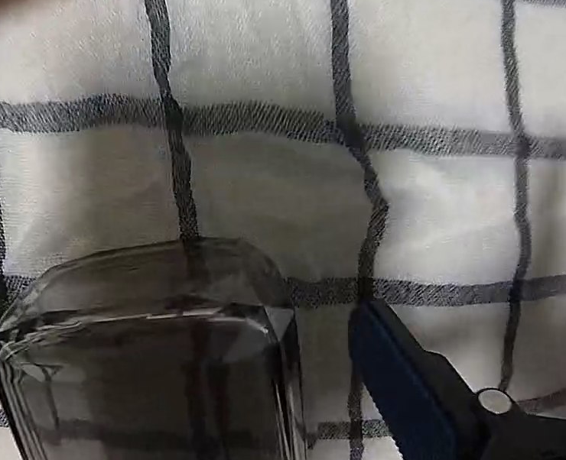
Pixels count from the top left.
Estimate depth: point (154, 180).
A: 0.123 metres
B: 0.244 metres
A: 0.123 metres
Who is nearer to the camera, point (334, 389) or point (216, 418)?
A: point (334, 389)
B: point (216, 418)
B: point (216, 418)
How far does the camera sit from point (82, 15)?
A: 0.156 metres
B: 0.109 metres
B: 0.109 metres
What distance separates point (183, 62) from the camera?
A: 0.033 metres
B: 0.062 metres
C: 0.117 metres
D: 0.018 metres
C: 0.117 metres
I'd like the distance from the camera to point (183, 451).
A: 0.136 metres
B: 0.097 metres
B: 0.097 metres
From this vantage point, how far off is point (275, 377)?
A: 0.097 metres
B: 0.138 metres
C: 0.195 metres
A: 0.097 metres
